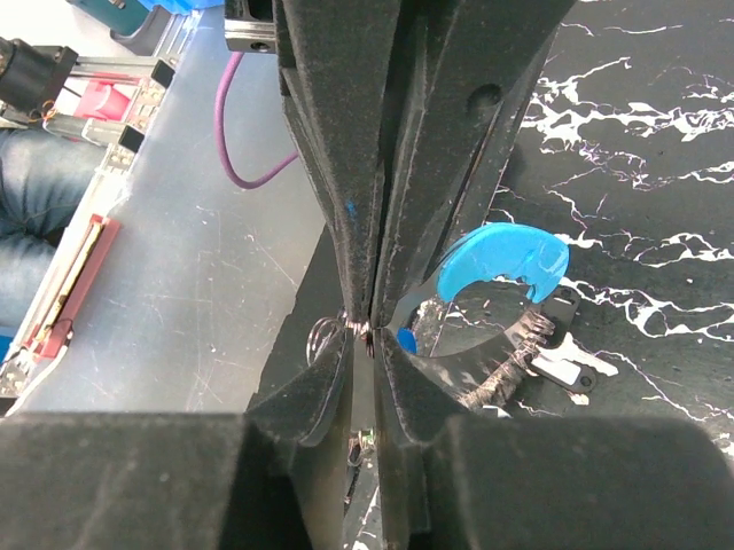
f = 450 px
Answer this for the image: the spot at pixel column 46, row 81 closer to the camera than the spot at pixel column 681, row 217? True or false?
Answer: False
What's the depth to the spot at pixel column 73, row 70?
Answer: The depth is 30.9 in.
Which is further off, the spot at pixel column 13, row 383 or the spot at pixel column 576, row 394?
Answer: the spot at pixel column 13, row 383
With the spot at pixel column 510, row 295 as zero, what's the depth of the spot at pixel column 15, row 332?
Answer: by 15.7 in
